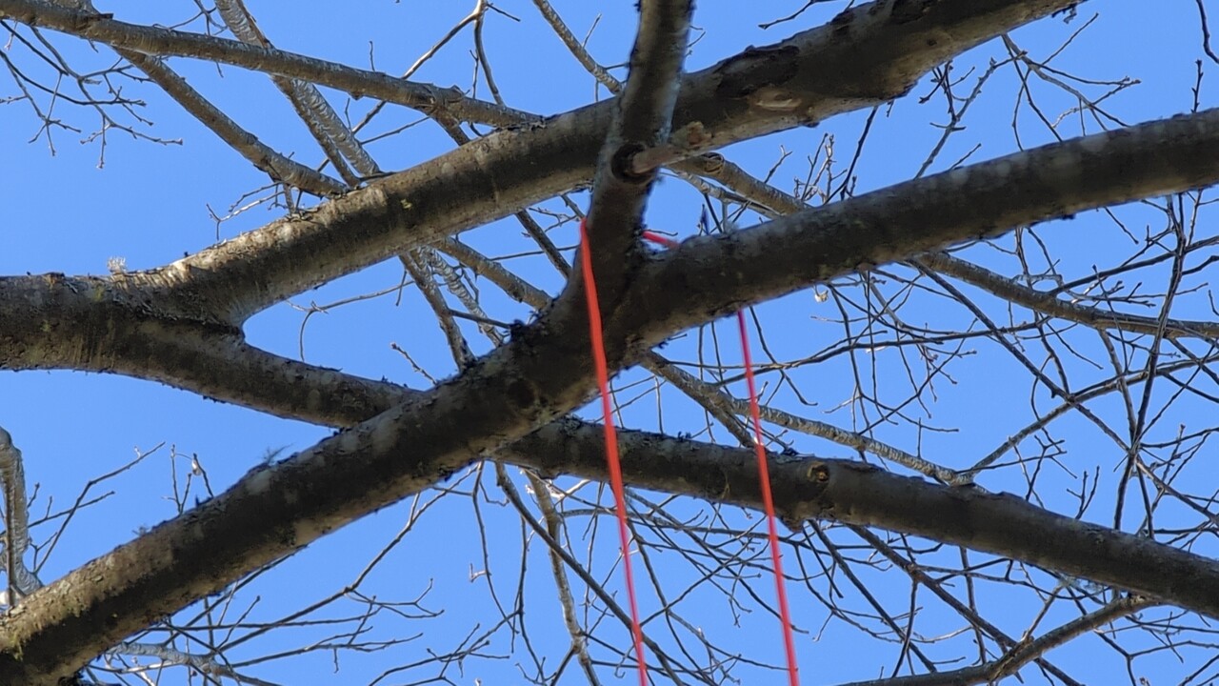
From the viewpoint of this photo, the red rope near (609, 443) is 2.84 metres away.
